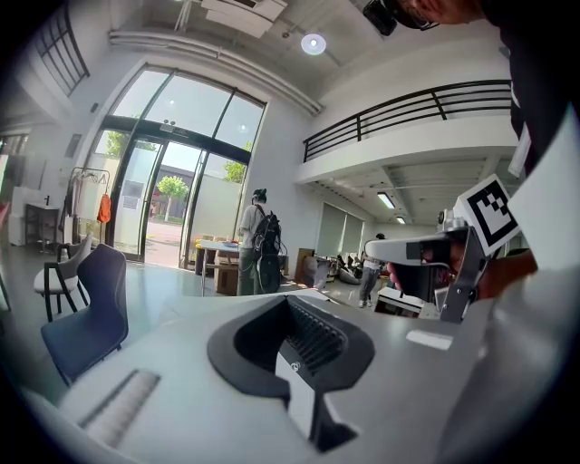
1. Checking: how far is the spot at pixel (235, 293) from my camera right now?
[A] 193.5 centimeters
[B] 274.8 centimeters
A
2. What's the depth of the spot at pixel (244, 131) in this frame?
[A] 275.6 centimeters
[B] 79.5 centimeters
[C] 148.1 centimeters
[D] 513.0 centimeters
A
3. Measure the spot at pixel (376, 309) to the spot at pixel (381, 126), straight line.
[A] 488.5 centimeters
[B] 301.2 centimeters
B
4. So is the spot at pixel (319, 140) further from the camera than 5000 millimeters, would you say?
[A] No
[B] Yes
A
